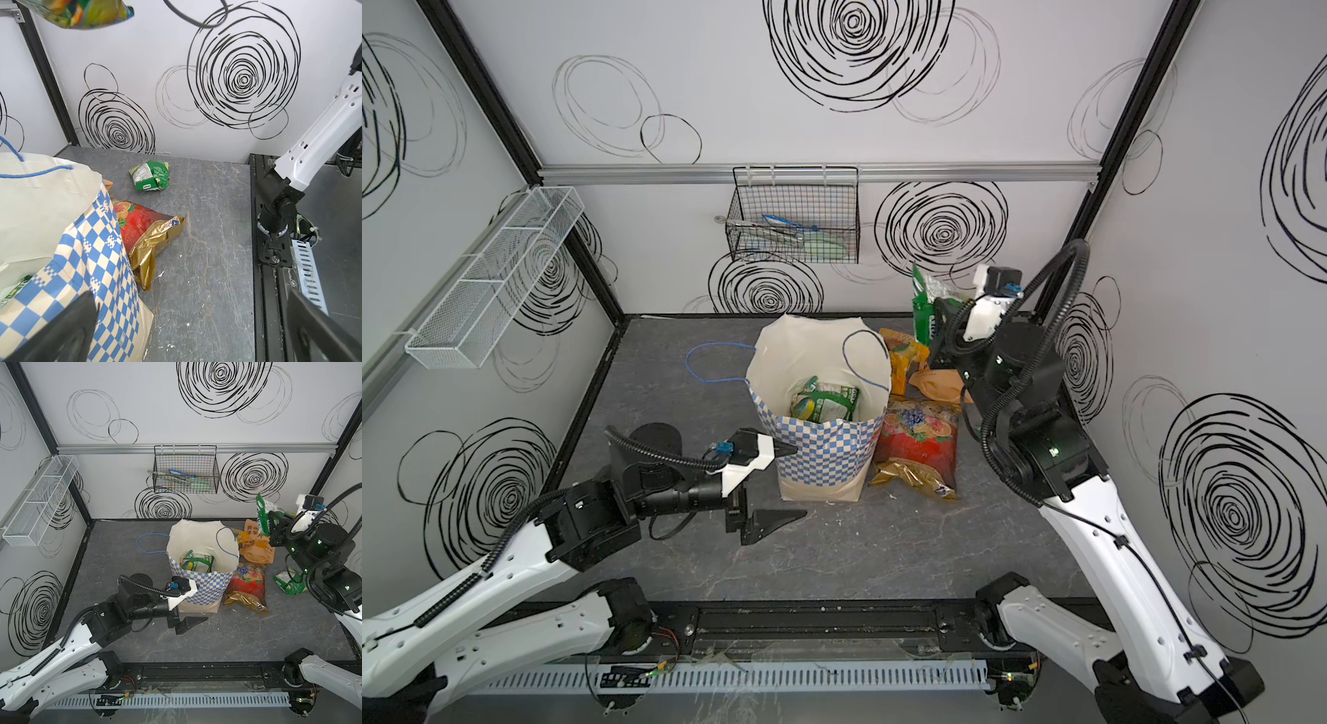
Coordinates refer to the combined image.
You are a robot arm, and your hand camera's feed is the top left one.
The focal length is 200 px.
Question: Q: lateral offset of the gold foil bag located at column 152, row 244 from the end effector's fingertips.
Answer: Left by 7.6 cm

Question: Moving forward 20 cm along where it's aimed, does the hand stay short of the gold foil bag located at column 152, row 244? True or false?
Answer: True

